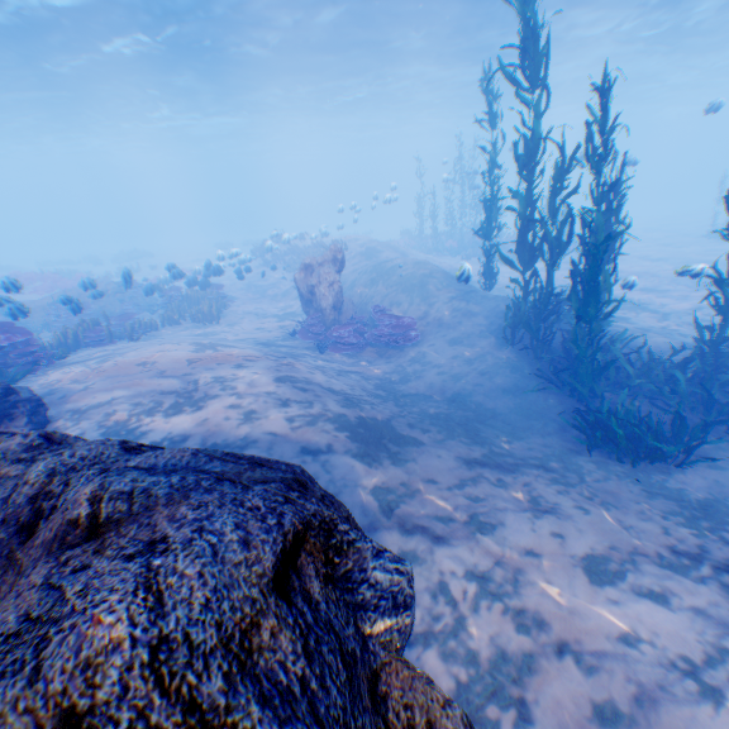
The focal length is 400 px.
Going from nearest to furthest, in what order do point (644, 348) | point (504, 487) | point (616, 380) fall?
point (504, 487) < point (616, 380) < point (644, 348)

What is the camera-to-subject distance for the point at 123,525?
1166 millimetres

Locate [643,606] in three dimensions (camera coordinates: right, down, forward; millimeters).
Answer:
(2451, 2125, 3599)

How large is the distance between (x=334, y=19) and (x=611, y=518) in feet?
81.1

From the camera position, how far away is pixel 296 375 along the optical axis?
787cm

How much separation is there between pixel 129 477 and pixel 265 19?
25203 millimetres

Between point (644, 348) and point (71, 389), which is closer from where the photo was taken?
point (71, 389)

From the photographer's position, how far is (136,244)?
6084 cm

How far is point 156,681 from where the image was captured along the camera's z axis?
0.78 metres

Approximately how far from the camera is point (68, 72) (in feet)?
80.4

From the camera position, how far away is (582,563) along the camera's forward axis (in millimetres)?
4047

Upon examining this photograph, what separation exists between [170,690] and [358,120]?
5508 cm

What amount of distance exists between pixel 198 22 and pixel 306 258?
15.3 meters

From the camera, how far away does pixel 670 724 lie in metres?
2.80

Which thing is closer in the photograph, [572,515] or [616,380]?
[572,515]

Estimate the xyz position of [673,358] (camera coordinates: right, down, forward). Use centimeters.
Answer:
(742, -14, 971)

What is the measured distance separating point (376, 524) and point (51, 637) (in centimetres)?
379

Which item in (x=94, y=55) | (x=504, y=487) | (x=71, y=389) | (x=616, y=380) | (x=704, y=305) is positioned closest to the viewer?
(x=504, y=487)

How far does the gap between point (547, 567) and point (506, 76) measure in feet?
29.9

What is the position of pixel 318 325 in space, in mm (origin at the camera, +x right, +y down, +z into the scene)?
(-1531, -1290, 13391)

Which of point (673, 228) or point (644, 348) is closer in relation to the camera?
point (644, 348)

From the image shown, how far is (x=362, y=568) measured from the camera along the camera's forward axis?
137 centimetres

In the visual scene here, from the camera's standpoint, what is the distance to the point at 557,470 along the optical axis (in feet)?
19.6
